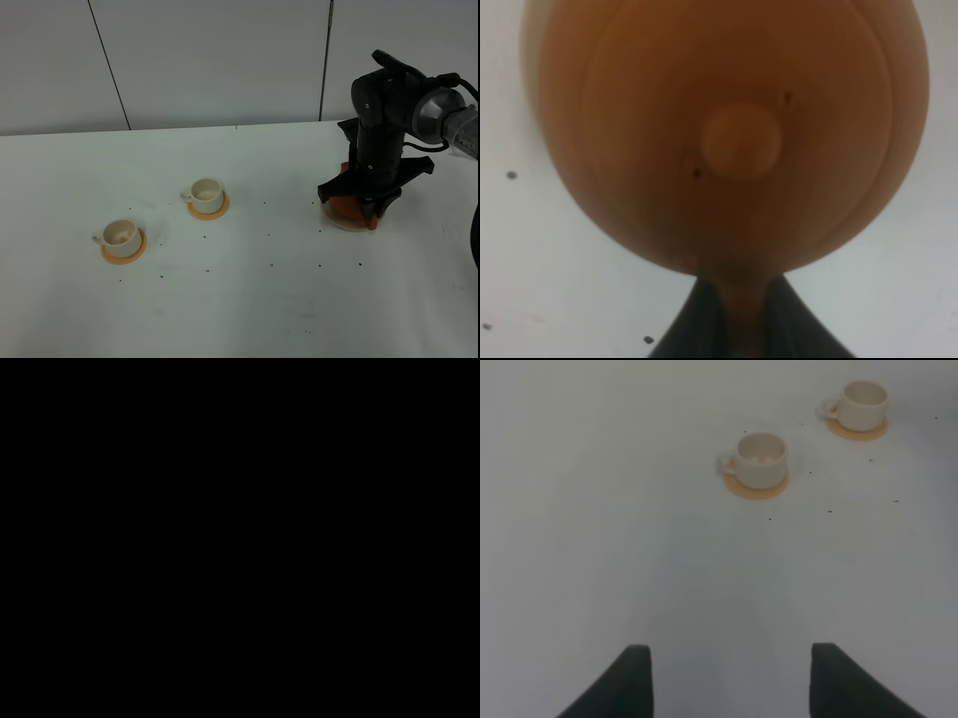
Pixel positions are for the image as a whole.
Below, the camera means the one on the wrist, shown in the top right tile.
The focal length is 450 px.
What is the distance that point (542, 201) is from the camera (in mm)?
155

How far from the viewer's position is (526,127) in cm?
14.6

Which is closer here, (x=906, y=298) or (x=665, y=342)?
(x=665, y=342)

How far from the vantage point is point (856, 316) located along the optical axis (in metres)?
0.18

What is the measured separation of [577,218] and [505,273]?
0.04 metres

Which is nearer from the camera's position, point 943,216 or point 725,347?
point 725,347

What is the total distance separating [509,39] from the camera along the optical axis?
136 millimetres

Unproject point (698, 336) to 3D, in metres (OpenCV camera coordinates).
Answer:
(-0.003, 0.029, 0.086)

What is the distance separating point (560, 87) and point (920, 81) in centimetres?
11.5

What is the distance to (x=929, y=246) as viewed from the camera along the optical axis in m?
0.17

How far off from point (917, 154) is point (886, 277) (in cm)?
5.0

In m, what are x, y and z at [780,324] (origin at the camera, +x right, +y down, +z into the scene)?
(0.012, 0.028, 0.089)

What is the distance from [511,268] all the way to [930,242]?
15.4cm

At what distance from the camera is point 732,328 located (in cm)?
10.1

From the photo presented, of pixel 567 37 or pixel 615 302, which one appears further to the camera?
pixel 615 302

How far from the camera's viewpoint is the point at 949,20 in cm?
14.1

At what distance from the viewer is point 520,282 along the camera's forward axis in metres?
0.17
